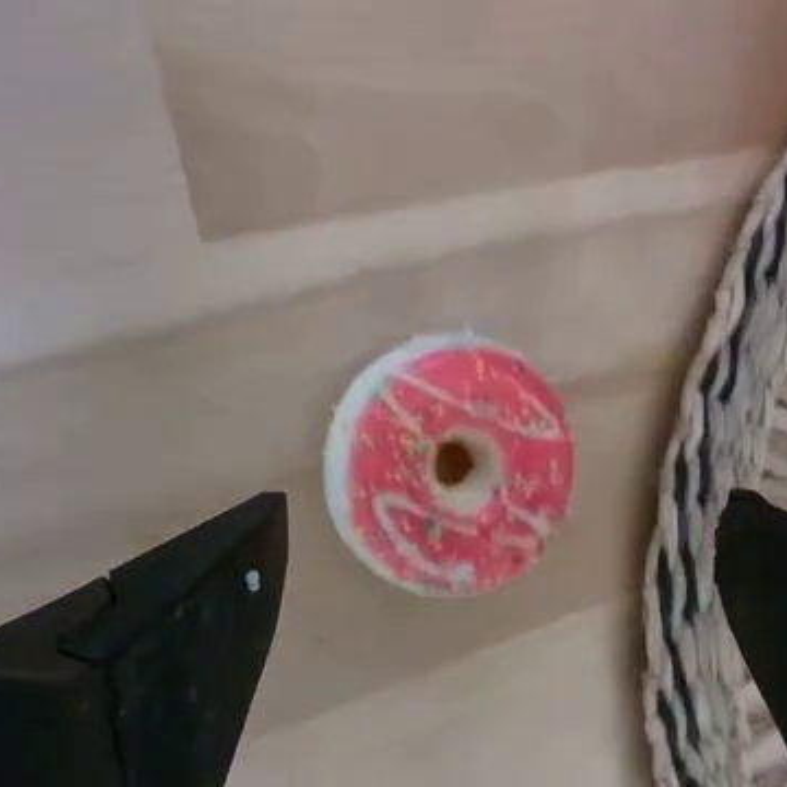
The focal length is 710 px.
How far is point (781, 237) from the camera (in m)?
0.168
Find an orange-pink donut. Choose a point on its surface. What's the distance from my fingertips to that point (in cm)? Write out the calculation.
Where the fingertips would meet: pixel (478, 524), depth ≈ 11.0 cm
Orange-pink donut: pixel (447, 451), depth ≈ 12.8 cm
Forward = object depth - fingertip depth = 12.8 - 11.0 = 1.8 cm
Right of the fingertips ≈ -0.4 cm
Down from the fingertips ≈ -1.0 cm
Distance = sqrt(forward^2 + right^2 + down^2) = sqrt(1.8^2 + (-0.4)^2 + (-1.0)^2) = 2.1 cm
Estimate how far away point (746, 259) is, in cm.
16.4
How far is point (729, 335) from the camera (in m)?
0.163
